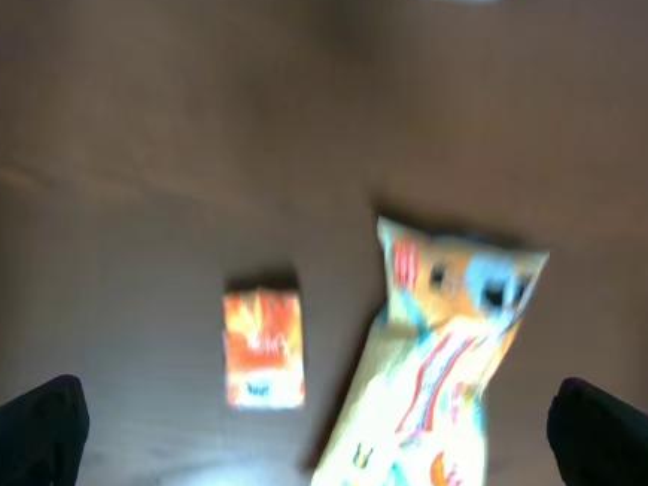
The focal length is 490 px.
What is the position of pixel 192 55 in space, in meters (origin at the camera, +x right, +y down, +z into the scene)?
(-0.096, -0.137, 0.348)

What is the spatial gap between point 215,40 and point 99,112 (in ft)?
0.323

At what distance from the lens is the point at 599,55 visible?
40.6 cm

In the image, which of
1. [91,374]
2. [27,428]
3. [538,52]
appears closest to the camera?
[27,428]

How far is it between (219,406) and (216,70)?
0.796ft

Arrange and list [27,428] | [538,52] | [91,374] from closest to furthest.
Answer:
[27,428] → [91,374] → [538,52]

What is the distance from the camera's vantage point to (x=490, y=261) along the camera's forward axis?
1.132 feet

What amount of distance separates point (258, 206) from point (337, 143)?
7.6 cm

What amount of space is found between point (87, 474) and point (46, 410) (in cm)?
29.7

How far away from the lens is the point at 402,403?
34.5cm

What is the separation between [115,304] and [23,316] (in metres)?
0.061

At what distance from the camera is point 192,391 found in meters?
0.342

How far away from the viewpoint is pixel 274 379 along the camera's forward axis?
33.9 centimetres

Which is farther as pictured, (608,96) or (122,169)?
(608,96)

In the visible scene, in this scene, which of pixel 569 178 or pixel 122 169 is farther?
pixel 569 178

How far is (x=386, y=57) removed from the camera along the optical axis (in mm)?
374

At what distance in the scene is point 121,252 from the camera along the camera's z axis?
0.337m

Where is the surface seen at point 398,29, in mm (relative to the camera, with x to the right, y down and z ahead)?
(58, -168, 376)

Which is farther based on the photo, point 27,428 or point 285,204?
point 285,204

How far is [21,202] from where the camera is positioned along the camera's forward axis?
32.7 cm

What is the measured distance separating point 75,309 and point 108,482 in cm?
12.1

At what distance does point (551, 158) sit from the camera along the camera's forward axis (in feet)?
1.294

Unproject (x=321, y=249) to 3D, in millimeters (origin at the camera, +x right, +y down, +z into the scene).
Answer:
(-3, 5, 361)
